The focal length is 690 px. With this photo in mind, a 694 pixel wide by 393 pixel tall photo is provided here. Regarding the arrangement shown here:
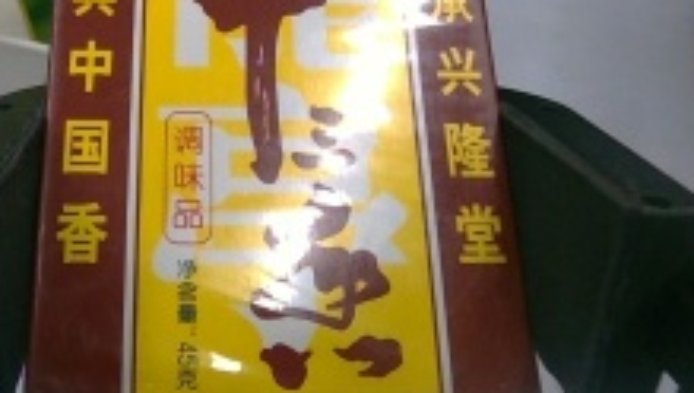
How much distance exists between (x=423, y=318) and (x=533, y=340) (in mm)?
12

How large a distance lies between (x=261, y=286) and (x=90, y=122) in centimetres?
2.7

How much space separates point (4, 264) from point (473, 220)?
1.98 inches

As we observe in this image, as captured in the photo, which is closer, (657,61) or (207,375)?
(207,375)

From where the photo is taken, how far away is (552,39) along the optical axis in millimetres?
356

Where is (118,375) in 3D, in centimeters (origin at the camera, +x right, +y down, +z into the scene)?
(-2.3, 1.8, 6.8)

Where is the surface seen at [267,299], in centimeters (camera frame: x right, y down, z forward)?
(-0.9, 1.1, 7.3)

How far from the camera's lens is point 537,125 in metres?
0.08

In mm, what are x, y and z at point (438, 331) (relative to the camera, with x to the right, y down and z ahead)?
(9, 14, 76)

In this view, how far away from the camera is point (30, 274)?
0.07m

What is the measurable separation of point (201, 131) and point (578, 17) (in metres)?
0.33

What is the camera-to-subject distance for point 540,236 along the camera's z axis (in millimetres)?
78

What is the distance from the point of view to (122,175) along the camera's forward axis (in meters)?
0.07

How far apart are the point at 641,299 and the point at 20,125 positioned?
66mm

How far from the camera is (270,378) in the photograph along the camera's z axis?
71 millimetres

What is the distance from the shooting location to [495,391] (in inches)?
2.97

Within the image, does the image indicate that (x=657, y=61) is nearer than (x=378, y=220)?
No

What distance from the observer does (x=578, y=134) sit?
0.263 feet

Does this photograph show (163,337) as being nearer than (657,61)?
Yes

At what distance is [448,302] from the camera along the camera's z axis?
77mm
